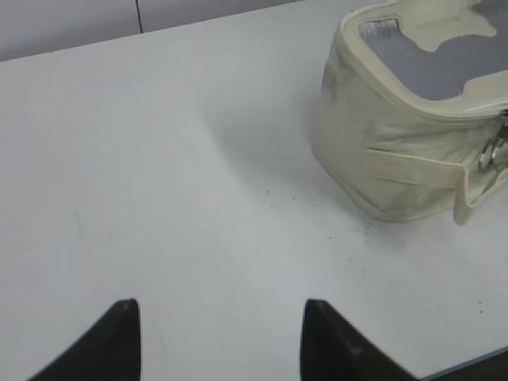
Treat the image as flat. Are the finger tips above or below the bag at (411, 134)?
Below.
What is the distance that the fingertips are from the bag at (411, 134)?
30.8 cm.
